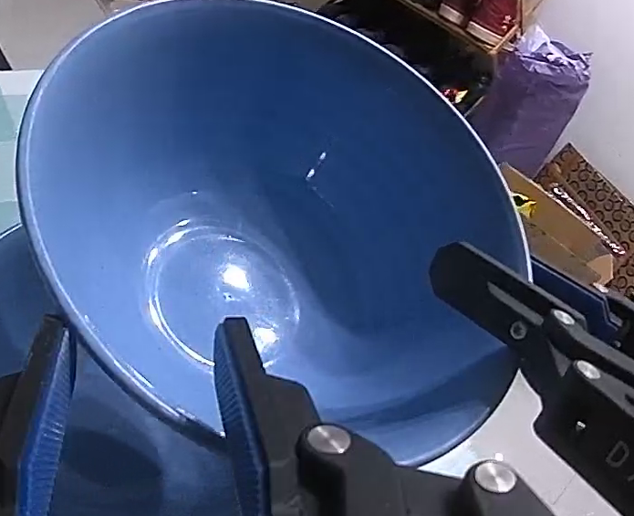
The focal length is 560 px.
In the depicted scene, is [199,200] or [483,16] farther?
[483,16]

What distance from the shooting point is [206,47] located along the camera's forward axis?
0.221m

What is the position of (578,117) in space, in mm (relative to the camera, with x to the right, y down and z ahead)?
(1119, -513, 2076)

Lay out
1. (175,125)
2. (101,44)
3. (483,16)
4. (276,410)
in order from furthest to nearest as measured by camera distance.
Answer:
(483,16) → (175,125) → (101,44) → (276,410)

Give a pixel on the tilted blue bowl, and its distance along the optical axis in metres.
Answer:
(250, 199), 0.252 metres

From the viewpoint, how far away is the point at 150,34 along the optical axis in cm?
19.8

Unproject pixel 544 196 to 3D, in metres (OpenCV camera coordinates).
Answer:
(0.696, -0.156, 1.575)

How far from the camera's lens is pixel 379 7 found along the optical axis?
2.265m

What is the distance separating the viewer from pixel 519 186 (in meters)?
1.623

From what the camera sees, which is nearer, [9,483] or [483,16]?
[9,483]

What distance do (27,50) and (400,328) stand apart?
1885mm

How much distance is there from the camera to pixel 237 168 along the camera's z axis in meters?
0.248

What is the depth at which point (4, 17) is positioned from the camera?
1.753 meters

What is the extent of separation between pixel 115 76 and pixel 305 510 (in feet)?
0.542

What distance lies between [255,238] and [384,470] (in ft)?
0.582

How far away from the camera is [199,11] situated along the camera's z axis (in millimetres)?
213

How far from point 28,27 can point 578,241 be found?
207.4cm

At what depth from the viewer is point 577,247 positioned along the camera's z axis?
1.610m
